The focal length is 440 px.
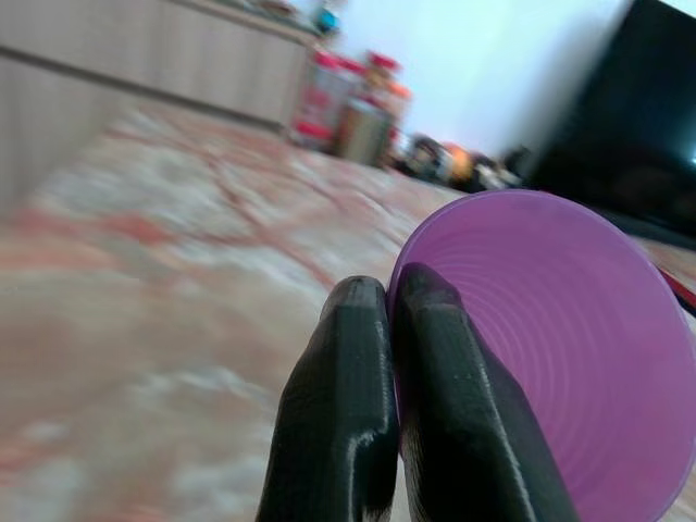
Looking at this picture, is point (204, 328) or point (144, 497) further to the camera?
point (204, 328)

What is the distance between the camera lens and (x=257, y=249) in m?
0.427

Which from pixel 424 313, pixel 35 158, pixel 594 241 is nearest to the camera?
pixel 424 313

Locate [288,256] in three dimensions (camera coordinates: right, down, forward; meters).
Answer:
(-0.064, -0.002, 0.437)

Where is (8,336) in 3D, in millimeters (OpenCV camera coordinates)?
(-203, 46, 256)

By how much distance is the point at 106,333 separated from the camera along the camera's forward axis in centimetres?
28.2

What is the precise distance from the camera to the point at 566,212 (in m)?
0.113

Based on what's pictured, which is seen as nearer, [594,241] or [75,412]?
[594,241]

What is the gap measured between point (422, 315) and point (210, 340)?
26.3 centimetres

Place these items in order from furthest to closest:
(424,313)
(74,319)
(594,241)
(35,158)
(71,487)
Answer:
(35,158)
(74,319)
(71,487)
(594,241)
(424,313)

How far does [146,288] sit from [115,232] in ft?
0.266

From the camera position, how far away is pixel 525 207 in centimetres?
11.6

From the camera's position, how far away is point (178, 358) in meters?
0.284

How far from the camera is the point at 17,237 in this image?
1.089 feet

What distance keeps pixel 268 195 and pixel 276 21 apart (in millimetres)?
414

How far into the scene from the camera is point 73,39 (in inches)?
30.20

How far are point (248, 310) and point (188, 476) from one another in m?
0.144

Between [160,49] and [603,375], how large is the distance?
2.861 ft

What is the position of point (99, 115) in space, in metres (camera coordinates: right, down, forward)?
(-0.476, -0.267, 0.821)

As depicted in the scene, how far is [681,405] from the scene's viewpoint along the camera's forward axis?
0.337ft

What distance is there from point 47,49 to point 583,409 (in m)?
0.978

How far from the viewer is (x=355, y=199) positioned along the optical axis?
631 millimetres
